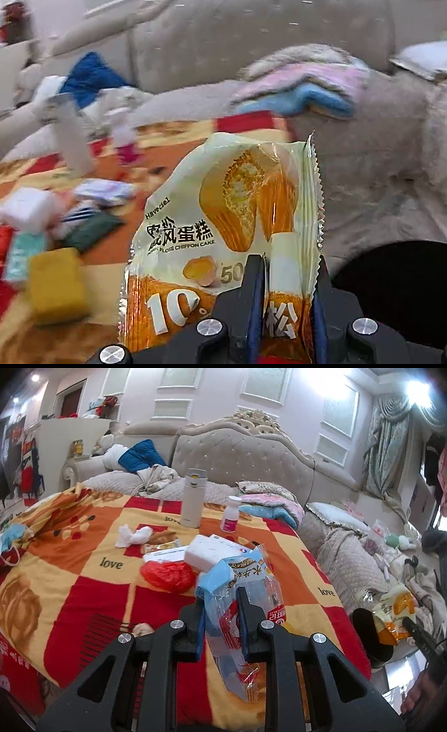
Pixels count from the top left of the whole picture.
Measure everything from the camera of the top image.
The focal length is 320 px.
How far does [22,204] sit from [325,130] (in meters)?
0.989

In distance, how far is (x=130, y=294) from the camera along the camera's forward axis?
4.80 inches

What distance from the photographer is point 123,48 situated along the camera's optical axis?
1.832m

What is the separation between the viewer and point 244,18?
151.3cm

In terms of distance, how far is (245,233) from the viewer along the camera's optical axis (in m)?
0.117

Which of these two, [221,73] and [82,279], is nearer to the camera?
[82,279]

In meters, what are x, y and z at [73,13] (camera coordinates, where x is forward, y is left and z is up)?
(1.925, 1.159, 1.217)

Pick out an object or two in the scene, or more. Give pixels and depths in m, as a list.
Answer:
- yellow cake wrapper (225, 222): 0.124 m

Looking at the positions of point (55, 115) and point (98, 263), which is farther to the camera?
point (55, 115)

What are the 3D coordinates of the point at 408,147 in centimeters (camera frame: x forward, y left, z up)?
(106.1, -70.2, 13.8)

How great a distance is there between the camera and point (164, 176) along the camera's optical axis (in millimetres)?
513

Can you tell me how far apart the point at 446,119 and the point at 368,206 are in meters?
0.442

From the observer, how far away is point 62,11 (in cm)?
193.0

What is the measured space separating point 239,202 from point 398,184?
1.237m

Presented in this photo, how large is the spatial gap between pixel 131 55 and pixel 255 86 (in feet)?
3.501

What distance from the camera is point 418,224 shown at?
36.98 inches

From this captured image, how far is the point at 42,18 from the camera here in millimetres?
1973

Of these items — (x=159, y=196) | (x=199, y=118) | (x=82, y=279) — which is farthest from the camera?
(x=199, y=118)
